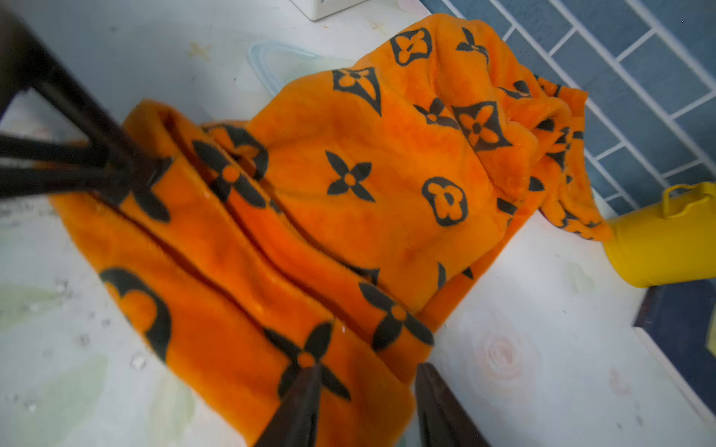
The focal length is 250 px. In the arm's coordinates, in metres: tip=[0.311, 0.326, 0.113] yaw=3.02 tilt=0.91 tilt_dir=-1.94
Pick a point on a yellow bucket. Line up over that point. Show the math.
Yellow bucket: pixel (657, 225)
Spot straight below the gripper: (333, 365)
Offset right in the image ~ 0.369 m
Offset up in the image ~ 0.130 m
Image right, in the arm's axes = (cos(yaw), sin(yaw)) = (cos(3.02), sin(3.02)) = (-0.993, 0.121)
Image up, in the arm's axes = (-sin(yaw), cos(yaw)) = (-0.121, -0.993)
Move = offset right * image right + offset up * image up = 0.369 * (-0.993, 0.121) + 0.130 * (-0.121, -0.993) = (-0.382, -0.084) m
Goal = tip + move = (0.311, 0.326) + (-0.382, -0.084) = (-0.071, 0.242) m
Distance to move = sqrt((-0.382)**2 + (-0.084)**2) = 0.391 m
Already lined up (within 0.02 m)? 0.391 >= 0.02, so no
